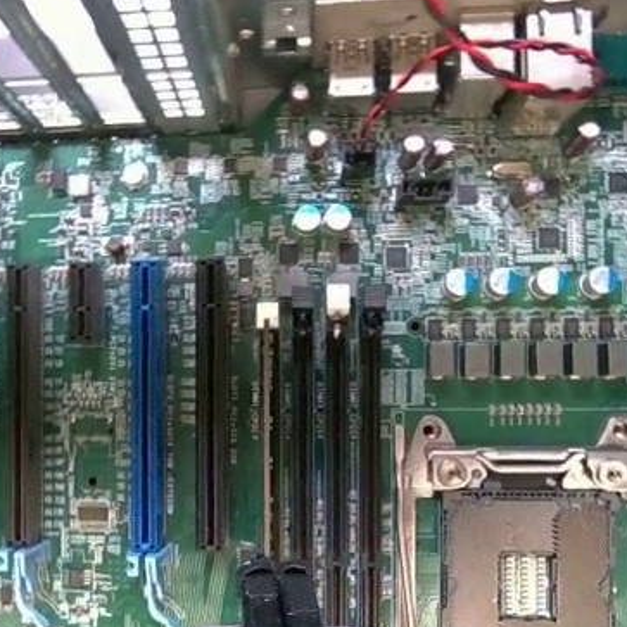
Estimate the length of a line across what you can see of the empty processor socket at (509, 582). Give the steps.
Physical size ≈ 4.7 cm
Edge pixels: (447, 582), (609, 584)
Size in pixels = sqrt((609 - 447)^2 + (584 - 582)^2) = 162 px
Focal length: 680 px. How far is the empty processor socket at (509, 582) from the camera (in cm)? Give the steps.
Depth = focal length * physical size / size in pixels = 680 * 4.7 / 162 = 19.7 cm
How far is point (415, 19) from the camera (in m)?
0.19
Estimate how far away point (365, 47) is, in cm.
19.7
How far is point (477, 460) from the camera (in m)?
0.20
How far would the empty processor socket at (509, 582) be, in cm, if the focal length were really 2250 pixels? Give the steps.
Depth = focal length * physical size / size in pixels = 2250 * 4.7 / 162 = 65.3 cm
